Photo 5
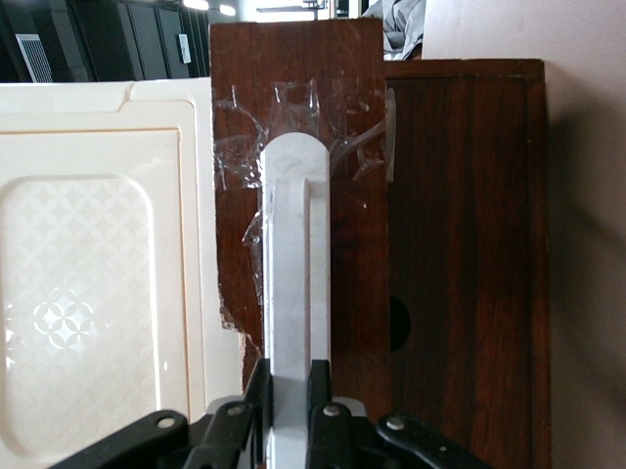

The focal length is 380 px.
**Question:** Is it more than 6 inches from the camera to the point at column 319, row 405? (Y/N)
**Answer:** N

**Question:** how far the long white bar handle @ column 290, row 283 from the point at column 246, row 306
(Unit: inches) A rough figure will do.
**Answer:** 2

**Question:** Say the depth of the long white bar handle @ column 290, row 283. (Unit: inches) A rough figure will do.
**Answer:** 6

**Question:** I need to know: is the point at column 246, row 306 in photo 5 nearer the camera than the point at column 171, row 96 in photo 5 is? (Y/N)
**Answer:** Y

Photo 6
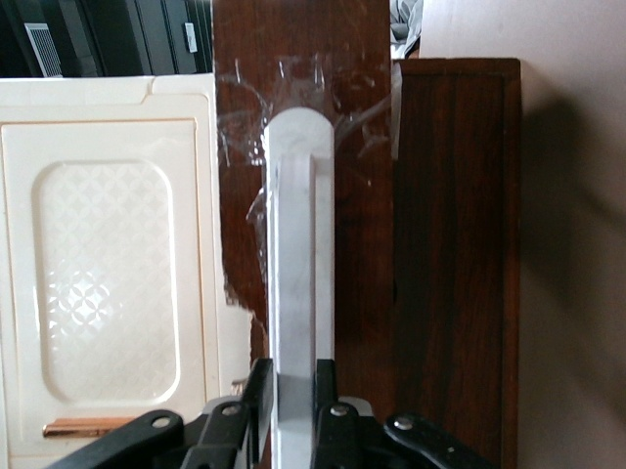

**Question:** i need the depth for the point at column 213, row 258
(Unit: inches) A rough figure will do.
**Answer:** 12

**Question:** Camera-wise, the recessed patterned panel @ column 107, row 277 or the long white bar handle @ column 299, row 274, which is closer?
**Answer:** long white bar handle

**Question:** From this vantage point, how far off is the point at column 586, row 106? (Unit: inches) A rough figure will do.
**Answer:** 8

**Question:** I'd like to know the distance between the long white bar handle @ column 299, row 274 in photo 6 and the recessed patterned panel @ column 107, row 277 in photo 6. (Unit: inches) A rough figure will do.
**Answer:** 9

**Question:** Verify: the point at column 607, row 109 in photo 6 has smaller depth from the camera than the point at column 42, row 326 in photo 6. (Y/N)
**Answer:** Y

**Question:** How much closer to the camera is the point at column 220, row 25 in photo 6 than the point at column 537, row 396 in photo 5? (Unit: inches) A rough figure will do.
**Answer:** 4

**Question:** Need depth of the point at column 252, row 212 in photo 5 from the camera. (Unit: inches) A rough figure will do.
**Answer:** 7

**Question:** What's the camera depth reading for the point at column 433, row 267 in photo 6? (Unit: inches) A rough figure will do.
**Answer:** 12

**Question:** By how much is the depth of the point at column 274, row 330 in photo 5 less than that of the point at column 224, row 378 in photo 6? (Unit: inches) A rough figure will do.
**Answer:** 7

